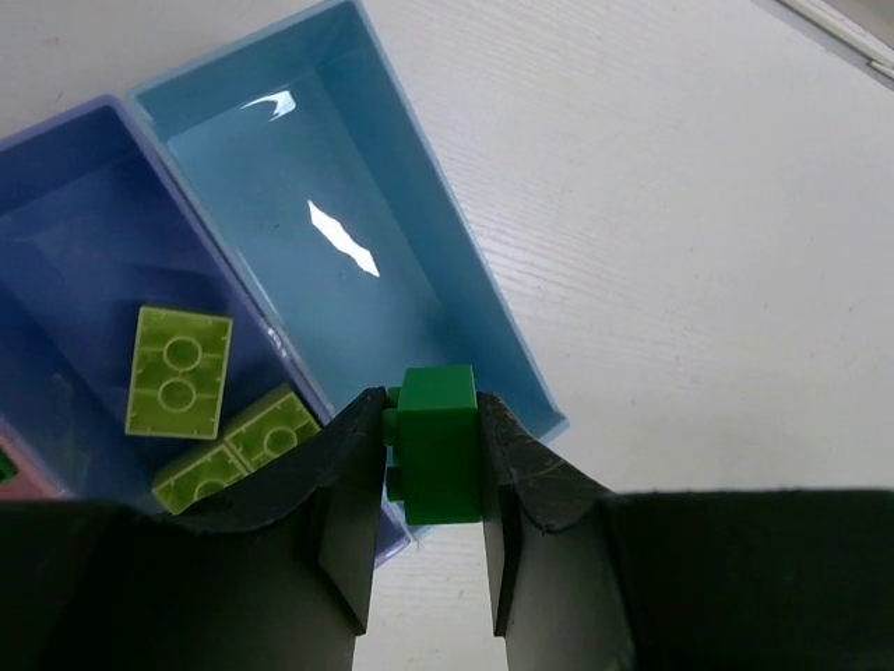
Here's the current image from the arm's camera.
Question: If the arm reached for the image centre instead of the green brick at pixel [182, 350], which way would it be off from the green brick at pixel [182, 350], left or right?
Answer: right

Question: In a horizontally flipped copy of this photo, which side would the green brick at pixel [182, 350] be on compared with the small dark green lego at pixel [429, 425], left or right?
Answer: right

